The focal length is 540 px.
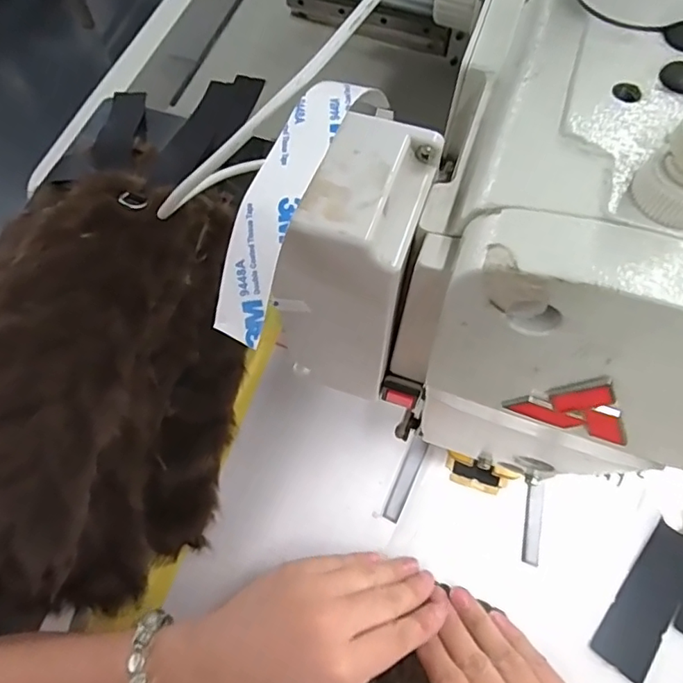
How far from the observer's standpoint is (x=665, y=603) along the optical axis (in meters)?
0.330

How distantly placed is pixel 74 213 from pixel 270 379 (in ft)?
0.571

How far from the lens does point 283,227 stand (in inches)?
5.73

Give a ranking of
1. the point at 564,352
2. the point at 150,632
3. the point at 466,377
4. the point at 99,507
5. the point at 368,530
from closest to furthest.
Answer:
the point at 564,352 < the point at 466,377 < the point at 150,632 < the point at 99,507 < the point at 368,530

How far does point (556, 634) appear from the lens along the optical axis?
0.327 m

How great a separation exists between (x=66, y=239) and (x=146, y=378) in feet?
0.342

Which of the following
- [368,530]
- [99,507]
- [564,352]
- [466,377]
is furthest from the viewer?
[368,530]

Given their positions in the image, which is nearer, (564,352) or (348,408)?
(564,352)

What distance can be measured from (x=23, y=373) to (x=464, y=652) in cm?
29.4

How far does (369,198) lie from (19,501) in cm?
27.1

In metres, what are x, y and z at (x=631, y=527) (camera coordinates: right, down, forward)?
(0.181, 0.116, 0.346)

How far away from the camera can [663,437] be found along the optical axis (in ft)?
0.549

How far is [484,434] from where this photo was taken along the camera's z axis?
0.919 ft

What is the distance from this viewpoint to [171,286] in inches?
14.63

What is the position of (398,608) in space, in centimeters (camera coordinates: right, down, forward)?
(3.0, 14.3, 29.5)

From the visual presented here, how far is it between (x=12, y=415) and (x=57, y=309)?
67mm

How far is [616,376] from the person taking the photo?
0.493ft

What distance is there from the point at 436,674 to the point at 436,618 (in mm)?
27

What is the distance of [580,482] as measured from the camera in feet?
1.169

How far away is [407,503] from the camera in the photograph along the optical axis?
0.354 metres

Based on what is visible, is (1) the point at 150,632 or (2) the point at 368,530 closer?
(1) the point at 150,632

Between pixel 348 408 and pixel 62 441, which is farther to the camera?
pixel 348 408

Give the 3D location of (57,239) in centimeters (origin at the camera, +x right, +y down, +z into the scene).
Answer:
(-18.5, -6.6, 34.5)
